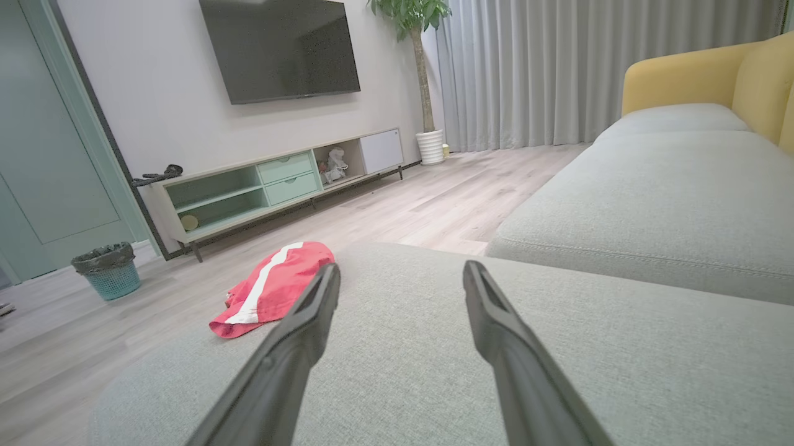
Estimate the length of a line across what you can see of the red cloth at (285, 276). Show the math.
Actual span ≈ 20.5 cm
Endpoints: (221, 336), (321, 243)
Span in the image = √((321 − 221)² + (336 − 243)²) = 137 px
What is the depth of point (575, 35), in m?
2.868
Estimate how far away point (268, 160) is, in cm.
203.3
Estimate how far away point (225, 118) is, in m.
2.117
